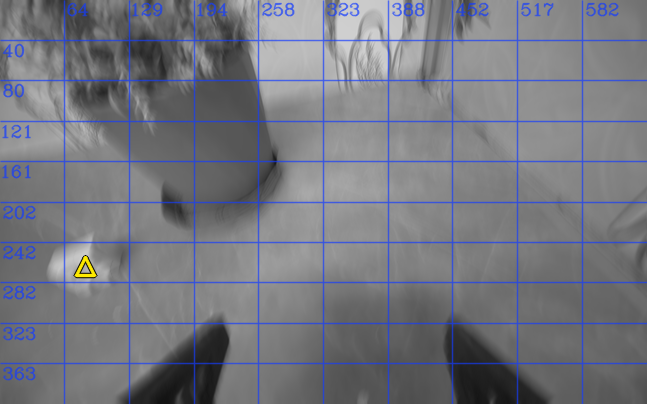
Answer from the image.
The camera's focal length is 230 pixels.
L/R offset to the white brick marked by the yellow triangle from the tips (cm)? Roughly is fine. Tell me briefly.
Looks like 22 cm left.
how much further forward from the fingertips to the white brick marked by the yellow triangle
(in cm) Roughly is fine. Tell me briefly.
About 9 cm, forward only.
